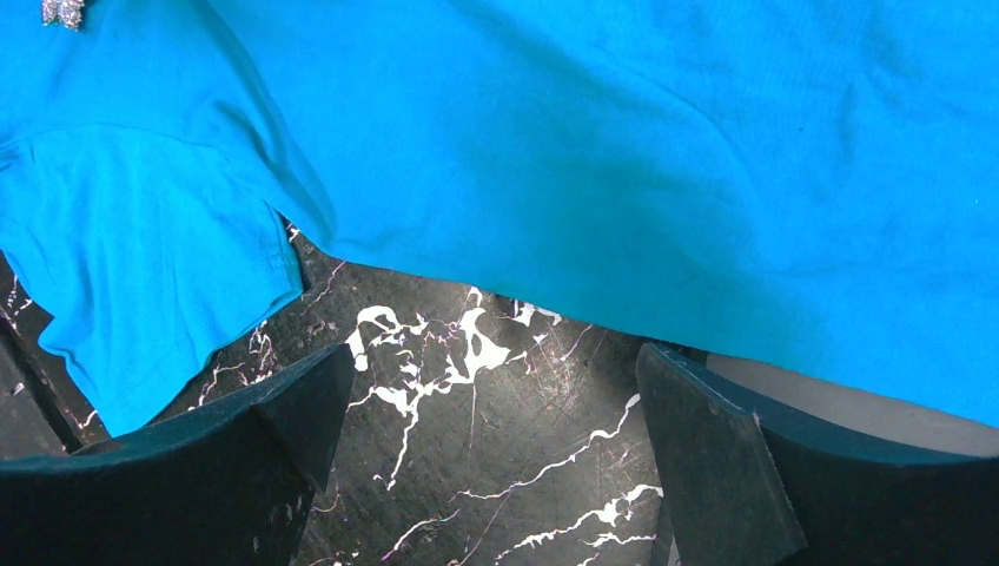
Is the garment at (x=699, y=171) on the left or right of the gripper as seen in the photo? right
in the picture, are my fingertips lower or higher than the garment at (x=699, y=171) lower
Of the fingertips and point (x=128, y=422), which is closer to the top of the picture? the fingertips
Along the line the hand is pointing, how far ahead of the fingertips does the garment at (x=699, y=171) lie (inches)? 2.8 inches
